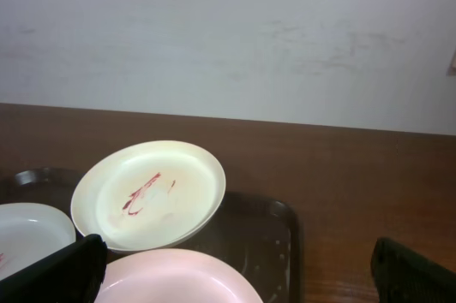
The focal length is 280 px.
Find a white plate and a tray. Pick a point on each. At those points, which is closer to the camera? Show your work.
White plate: pixel (148, 193), depth ≈ 36.5 cm
Tray: pixel (265, 234), depth ≈ 32.7 cm
Compare the depths: 32.7 < 36.5
Closer to the camera: tray
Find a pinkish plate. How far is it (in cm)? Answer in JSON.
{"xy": [180, 277], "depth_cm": 26.3}
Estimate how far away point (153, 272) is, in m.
0.265
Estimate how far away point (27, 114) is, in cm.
63.6
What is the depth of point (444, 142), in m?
0.562
